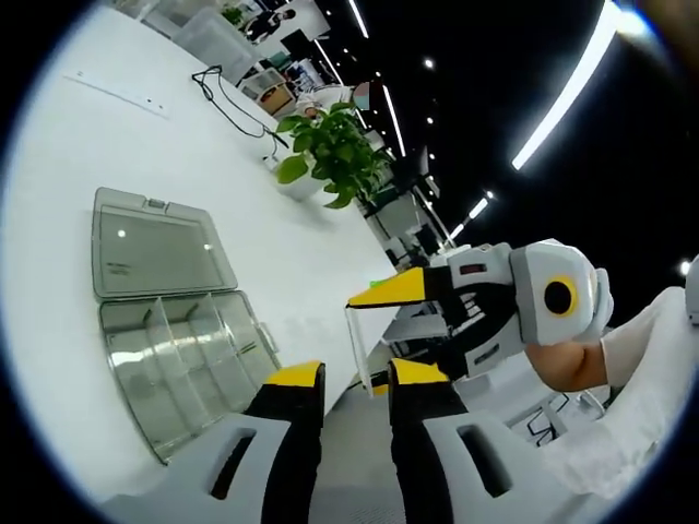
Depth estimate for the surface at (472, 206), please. It's about 14.8 ft away.
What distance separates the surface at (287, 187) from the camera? About 2.0 ft.
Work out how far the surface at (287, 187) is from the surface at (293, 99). The distance is about 13.7 ft.
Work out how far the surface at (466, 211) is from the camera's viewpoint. Its depth is about 15.7 ft.
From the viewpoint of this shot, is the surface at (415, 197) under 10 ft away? No.
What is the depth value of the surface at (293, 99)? Somewhere near 11.4 ft.
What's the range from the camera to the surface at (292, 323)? Estimated at 1.1 ft.
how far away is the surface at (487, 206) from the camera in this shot Estimated at 13.0 ft.
